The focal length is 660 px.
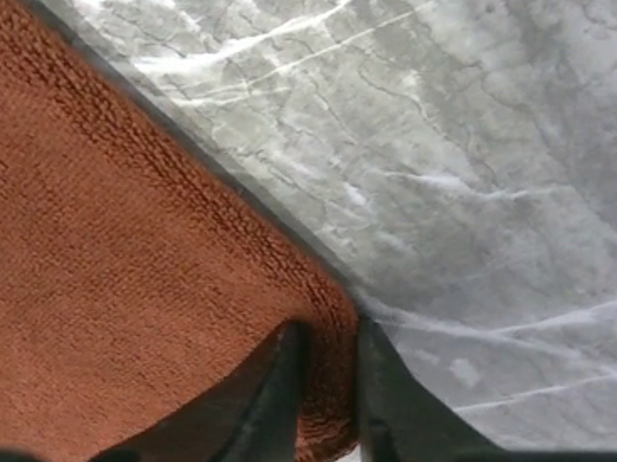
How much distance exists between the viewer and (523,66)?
110mm

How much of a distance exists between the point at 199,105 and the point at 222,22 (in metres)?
0.017

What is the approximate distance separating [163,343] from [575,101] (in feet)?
0.343

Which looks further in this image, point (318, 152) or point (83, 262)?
point (83, 262)

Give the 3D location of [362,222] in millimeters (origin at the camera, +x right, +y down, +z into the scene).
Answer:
(11, -2, 133)

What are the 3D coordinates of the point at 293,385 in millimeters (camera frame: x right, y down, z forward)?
(-3, 28, 120)

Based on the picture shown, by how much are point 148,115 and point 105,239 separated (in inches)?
1.22

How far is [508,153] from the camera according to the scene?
4.67 inches

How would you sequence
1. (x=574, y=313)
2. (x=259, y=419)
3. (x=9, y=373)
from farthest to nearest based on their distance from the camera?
(x=9, y=373)
(x=574, y=313)
(x=259, y=419)

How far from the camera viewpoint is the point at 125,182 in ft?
0.442

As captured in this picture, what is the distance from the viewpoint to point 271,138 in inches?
4.98

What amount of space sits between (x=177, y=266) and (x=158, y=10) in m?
0.053

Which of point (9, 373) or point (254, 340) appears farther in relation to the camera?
point (9, 373)

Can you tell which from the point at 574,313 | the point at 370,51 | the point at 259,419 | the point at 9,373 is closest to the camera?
the point at 259,419

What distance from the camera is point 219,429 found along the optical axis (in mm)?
85

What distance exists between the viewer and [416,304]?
0.465ft

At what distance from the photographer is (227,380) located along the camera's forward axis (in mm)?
106

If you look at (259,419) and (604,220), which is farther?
(604,220)

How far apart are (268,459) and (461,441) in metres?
0.030

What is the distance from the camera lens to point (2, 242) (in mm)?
149

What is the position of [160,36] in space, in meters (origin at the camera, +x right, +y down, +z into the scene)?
(-0.026, -0.034, 0.120)

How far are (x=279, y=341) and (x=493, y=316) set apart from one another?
47 millimetres

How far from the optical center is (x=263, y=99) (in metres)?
0.123
